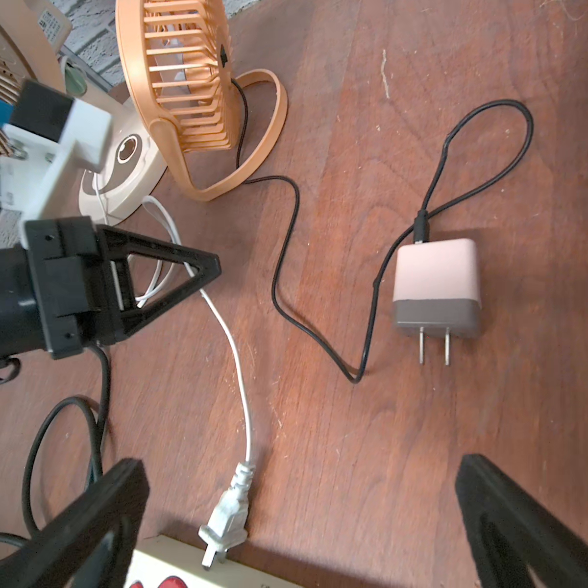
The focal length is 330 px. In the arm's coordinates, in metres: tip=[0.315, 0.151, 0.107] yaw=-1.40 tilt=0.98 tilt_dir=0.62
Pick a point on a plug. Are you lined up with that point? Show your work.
Plug: at (224, 529)
Where the gripper would land, going straight down: (409, 458)
Gap right in the image ≈ -0.113 m
Gap up in the image ≈ -0.040 m
Image right, in the arm's axes = (cos(yaw), sin(yaw)) = (cos(-1.40), sin(-1.40)) = (0.170, -0.985)
Image up, in the arm's axes = (-sin(yaw), cos(yaw)) = (0.985, 0.170)
Move = gap right · image right + gap up · image up = -0.113 · (0.170, -0.985) + (-0.040) · (0.985, 0.170) = (-0.059, 0.105) m
Target = tip + move = (0.315, 0.151) + (-0.059, 0.105) = (0.256, 0.256) m
Length of the move = √((-0.059)² + 0.105²) = 0.120 m
Lined up (within 0.02 m)? 0.120 ≥ 0.02, so no
